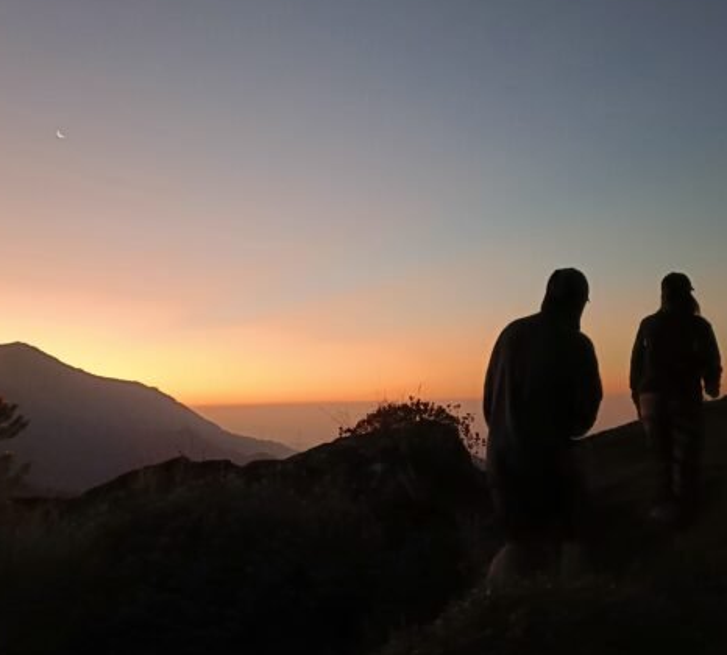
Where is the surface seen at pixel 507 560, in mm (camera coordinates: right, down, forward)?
(1027, 1660, 7892)

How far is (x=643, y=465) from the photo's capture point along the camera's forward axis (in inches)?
682

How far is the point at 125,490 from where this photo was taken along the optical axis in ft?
42.1

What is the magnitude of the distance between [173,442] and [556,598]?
42.5ft

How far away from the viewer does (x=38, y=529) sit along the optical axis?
991cm

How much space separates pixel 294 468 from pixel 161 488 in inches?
128

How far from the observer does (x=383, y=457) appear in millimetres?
14692

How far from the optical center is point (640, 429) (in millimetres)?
20638

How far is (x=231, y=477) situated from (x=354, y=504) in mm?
1579

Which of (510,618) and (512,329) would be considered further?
(512,329)

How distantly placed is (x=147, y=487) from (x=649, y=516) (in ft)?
17.8

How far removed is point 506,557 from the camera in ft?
26.0

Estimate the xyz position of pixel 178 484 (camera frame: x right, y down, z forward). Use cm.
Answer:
(-196, 166, 1171)

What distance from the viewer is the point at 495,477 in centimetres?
799

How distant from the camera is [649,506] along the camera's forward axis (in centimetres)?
1290

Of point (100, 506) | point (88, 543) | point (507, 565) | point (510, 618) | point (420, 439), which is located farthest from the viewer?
point (420, 439)

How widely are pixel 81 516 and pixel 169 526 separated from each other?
2498 mm

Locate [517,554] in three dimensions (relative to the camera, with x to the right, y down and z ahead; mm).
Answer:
(1089, 1609, 7857)

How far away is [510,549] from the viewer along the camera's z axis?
7.93 m

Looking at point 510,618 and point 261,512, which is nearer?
point 510,618

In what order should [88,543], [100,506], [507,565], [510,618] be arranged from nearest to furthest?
[510,618] < [507,565] < [88,543] < [100,506]

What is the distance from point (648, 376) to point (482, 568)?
2.75 m

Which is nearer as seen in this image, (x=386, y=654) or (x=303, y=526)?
(x=386, y=654)
